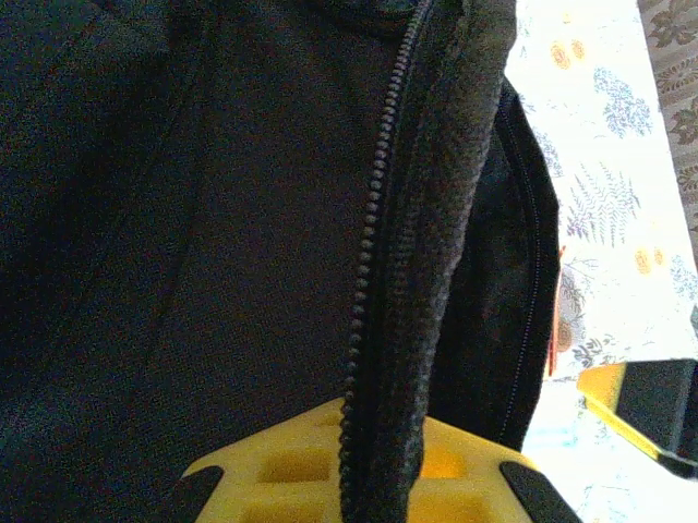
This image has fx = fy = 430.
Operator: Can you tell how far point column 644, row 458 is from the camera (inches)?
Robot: About 16.2 inches
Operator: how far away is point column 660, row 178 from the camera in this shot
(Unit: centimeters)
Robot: About 51.5 centimeters
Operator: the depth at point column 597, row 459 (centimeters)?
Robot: About 37.1 centimeters
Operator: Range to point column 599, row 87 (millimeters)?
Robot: About 468 millimeters
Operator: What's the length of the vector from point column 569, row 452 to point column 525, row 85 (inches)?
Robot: About 12.9 inches
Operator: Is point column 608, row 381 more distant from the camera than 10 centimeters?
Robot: Yes
